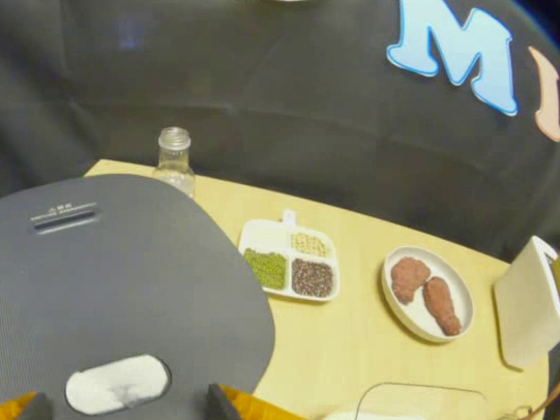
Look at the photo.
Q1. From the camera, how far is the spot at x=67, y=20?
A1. 46.0 centimeters

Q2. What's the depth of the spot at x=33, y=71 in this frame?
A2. 50.5 centimeters

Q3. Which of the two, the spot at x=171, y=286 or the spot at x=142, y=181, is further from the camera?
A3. The spot at x=142, y=181

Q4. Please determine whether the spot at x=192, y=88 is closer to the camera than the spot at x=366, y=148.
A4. Yes

